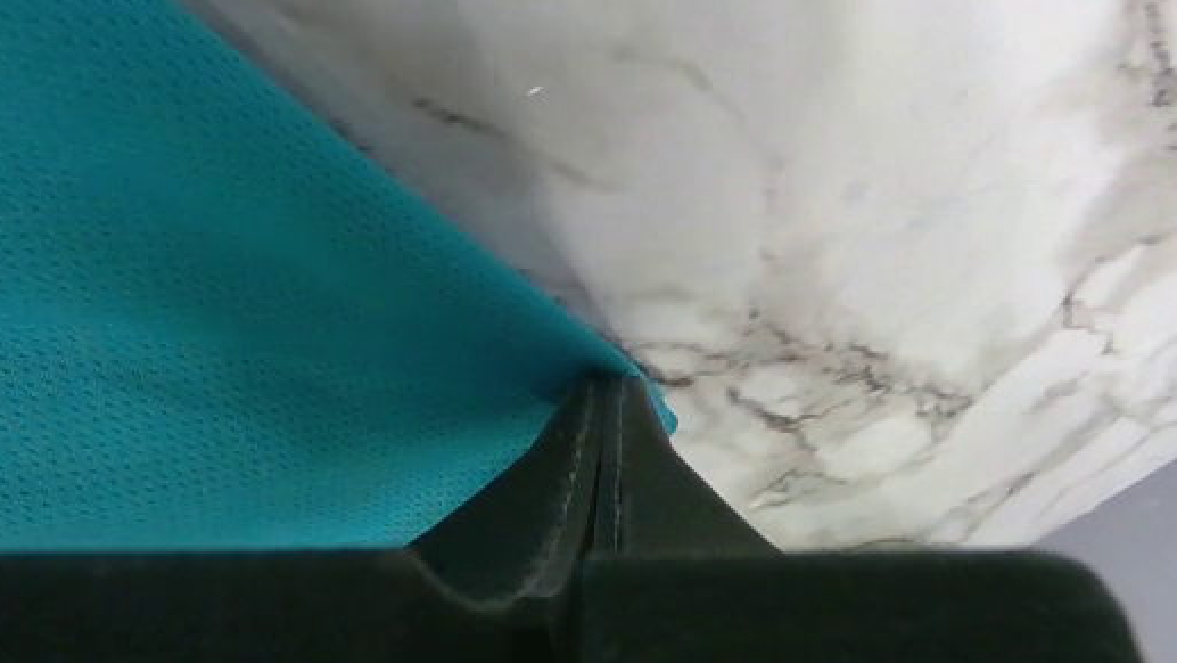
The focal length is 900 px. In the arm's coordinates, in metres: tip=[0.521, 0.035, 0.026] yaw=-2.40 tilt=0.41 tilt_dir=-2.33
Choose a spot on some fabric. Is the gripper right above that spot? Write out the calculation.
Fabric: pixel (196, 336)
Where the gripper would land: (602, 376)
Error right in the image: about -0.051 m
Error up in the image: about 0.040 m
Image right, in the arm's axes = (cos(yaw), sin(yaw)) = (cos(-2.40), sin(-2.40)) = (-0.737, -0.675)
Image up, in the arm's axes = (-sin(yaw), cos(yaw)) = (0.675, -0.737)
Move = error right * image right + error up * image up = -0.051 * (-0.737, -0.675) + 0.040 * (0.675, -0.737) = (0.065, 0.005) m
Goal = tip + move = (0.521, 0.035) + (0.065, 0.005) = (0.586, 0.040) m
Distance to move = sqrt(0.065^2 + 0.005^2) = 0.065 m
Lined up (within 0.02 m)? 0.065 >= 0.02, so no
